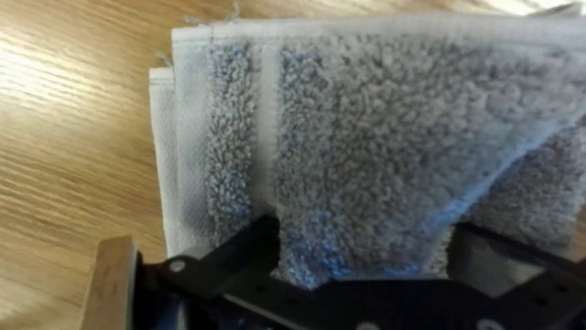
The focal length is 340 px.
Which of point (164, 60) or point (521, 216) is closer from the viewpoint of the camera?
point (521, 216)

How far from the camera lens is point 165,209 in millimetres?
158

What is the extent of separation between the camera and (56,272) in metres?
0.181

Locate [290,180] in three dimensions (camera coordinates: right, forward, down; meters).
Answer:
(-0.001, 0.119, 0.005)

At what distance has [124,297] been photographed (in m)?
0.083

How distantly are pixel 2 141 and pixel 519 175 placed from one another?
0.742ft

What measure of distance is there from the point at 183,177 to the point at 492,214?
0.387 ft

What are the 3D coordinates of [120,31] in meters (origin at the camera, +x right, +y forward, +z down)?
(-0.075, 0.145, -0.058)

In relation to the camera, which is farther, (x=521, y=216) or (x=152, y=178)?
(x=152, y=178)

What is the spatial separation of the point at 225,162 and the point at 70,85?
8.9cm

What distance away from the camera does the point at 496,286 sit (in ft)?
0.351

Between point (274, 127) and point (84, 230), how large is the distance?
0.408 ft

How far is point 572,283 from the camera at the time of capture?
0.299 feet

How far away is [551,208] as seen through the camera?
11.2cm

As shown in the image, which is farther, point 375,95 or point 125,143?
point 125,143

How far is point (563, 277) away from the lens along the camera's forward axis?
0.306 feet

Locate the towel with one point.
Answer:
(389,115)

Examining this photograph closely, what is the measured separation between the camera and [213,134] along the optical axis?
126mm
